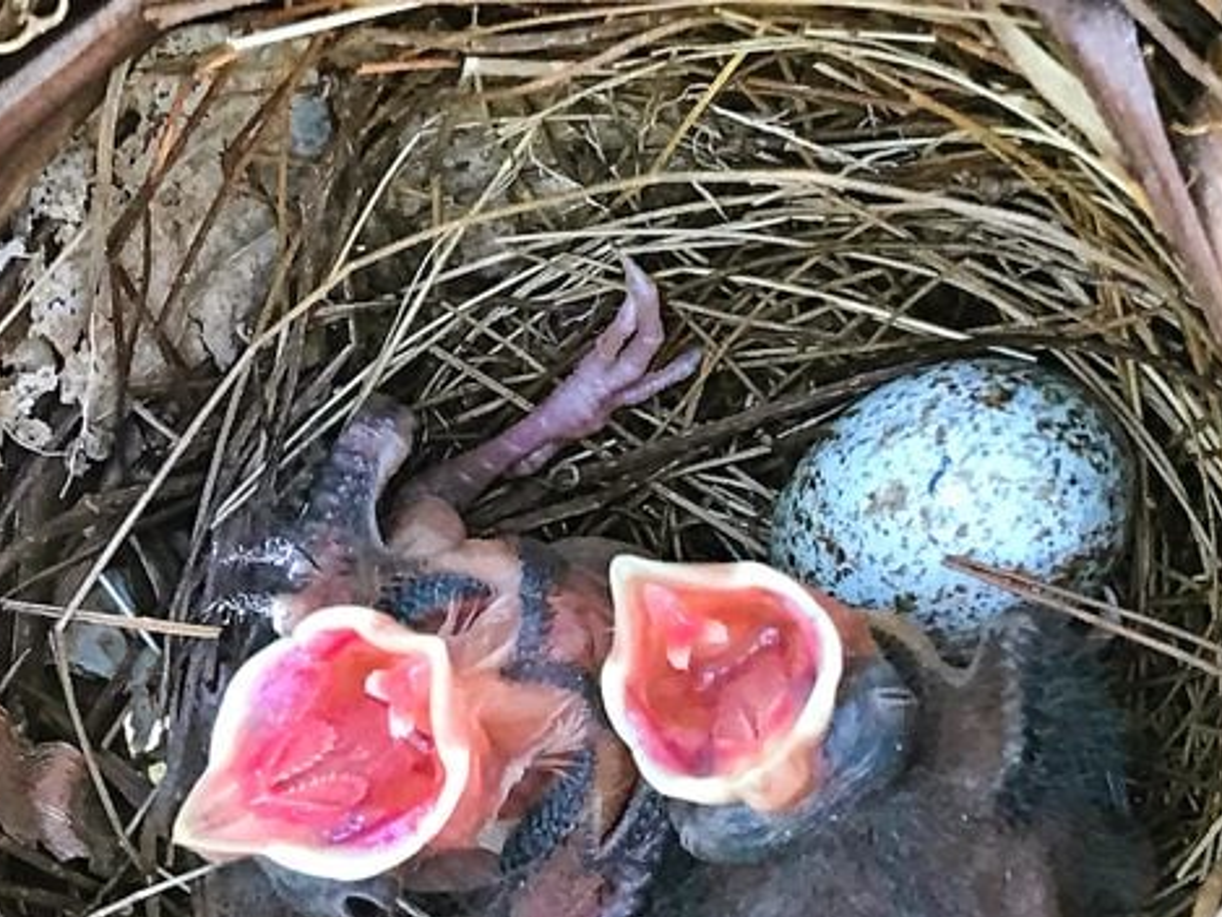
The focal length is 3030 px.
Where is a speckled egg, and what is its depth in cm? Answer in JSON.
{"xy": [957, 493], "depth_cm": 19.9}
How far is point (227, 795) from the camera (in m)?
0.182
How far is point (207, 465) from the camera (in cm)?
21.4
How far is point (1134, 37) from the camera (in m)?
0.168
